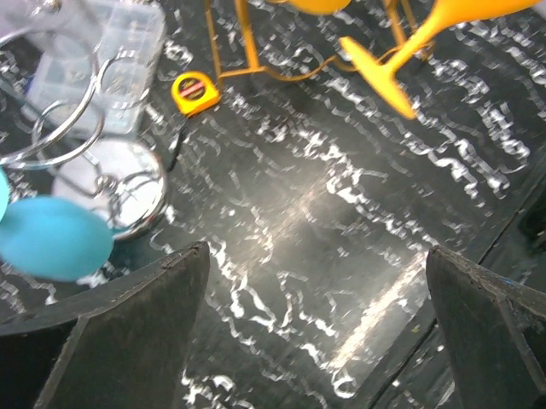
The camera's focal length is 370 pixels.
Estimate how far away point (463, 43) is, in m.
0.641
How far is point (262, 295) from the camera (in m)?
0.490
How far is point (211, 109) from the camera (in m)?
0.548
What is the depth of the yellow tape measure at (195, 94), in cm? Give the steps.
Real size: about 6.2 cm
Endpoints: (184, 72), (203, 110)
Size in the image = sqrt((203 - 184)^2 + (110 - 72)^2) = 42 px
Depth = focal length * real size / size in the image = 370 * 6.2 / 42 = 54.6 cm
